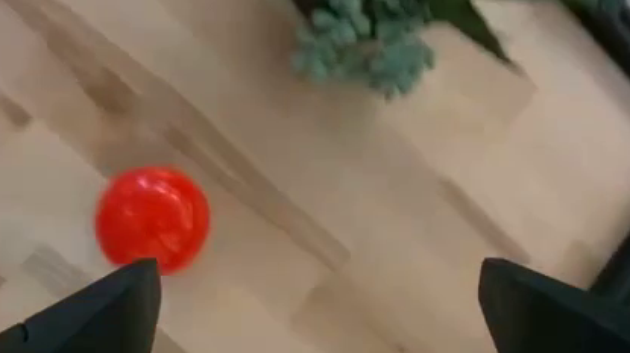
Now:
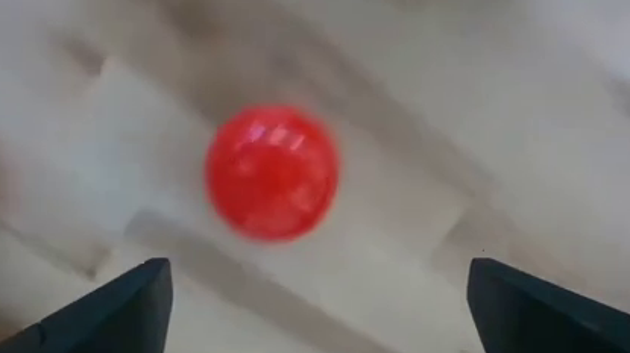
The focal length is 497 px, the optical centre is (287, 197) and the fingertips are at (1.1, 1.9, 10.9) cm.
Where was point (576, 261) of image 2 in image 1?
[420, 333]
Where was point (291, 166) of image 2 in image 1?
[166, 213]
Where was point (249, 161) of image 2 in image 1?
[132, 206]
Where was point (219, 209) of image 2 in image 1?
[104, 247]
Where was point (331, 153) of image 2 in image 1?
[201, 208]
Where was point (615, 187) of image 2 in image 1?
[449, 271]
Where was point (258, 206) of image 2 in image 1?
[136, 245]
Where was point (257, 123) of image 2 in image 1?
[142, 177]
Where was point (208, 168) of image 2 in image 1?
[98, 211]
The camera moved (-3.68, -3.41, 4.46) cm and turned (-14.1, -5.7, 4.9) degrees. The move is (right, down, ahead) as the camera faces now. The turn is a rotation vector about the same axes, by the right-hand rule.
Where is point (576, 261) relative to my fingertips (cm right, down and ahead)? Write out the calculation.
Same point in image 1: (420, 333)
Lens distortion: small
Corrected for the turn = (420, 333) rotated by (14.1, 5.7, -4.9) degrees = (475, 196)
Disparity in x = 475 - 576 = -101 px
Pixels from centre = 475 - 287 = 188 px
Depth = (focal length * move right - pixels from centre * move ahead) / disparity = (497 * (-3.68) - 188 * 4.46) / (-101) = (-1828.96 - 838.48) / (-101) = -2667.44 / (-101) = 26.4 cm
Right of the camera = (x - centre x) * depth / focal length = (576 - 287) * 26.4 / 497 = 15.4 cm
Down from the camera = (y - centre y) * depth / focal length = (261 - 197) * 26.4 / 497 = 3.4 cm
From the fingertips = (right, down, depth) - fingertips = (15.4, 3.4, 26.4) - (1.1, 1.9, 10.9) = (14.3, 1.5, 15.5) cm
Would the fingertips close on that exact spot? no
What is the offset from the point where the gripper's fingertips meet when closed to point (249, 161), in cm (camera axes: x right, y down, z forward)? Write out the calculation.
Same point in image 1: (132, 206)
Lens distortion: small
Corrected for the turn = (132, 206) rotated by (14.1, 5.7, -4.9) degrees = (178, 94)
Disparity in x = 178 - 249 = -71 px
Pixels from centre = 178 - 287 = -109 px
Depth = (focal length * move right - pixels from centre * move ahead) / disparity = (497 * (-3.68) - (-109) * 4.46) / (-71) = (-1828.96 - (-486.14)) / (-71) = -1342.82 / (-71) = 18.9 cm
Right of the camera = (x - centre x) * depth / focal length = (249 - 287) * 18.9 / 497 = -1.4 cm
Down from the camera = (y - centre y) * depth / focal length = (161 - 197) * 18.9 / 497 = -1.4 cm
From the fingertips = (right, down, depth) - fingertips = (-1.4, -1.4, 18.9) - (1.1, 1.9, 10.9) = (-2.5, -3.3, 8.0) cm
Would the fingertips close on that exact spot? no
